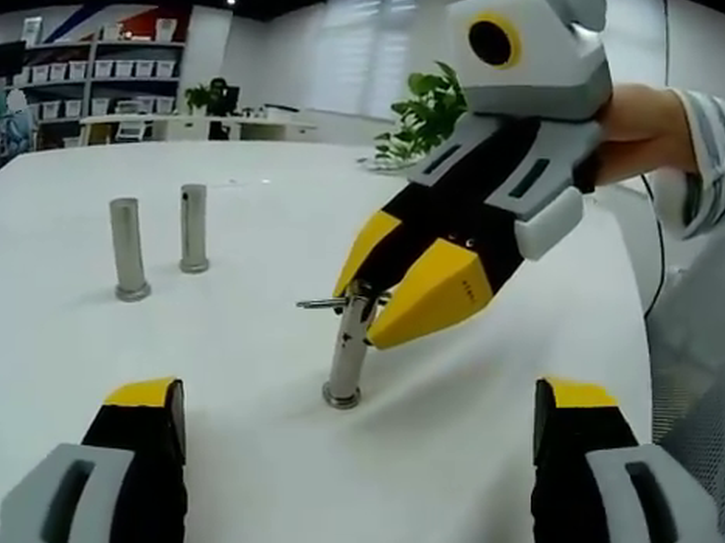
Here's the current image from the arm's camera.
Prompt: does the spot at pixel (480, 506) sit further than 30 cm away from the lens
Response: No

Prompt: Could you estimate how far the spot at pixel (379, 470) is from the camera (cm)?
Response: Estimated at 12.0 cm.

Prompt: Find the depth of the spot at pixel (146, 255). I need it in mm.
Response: Approximately 233 mm.

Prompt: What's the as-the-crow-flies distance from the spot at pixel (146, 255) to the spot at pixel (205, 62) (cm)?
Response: Straight line: 529.3 cm.

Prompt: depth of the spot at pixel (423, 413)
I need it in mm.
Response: The depth is 154 mm.

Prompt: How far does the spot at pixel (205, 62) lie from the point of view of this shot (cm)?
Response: Approximately 386.9 cm.

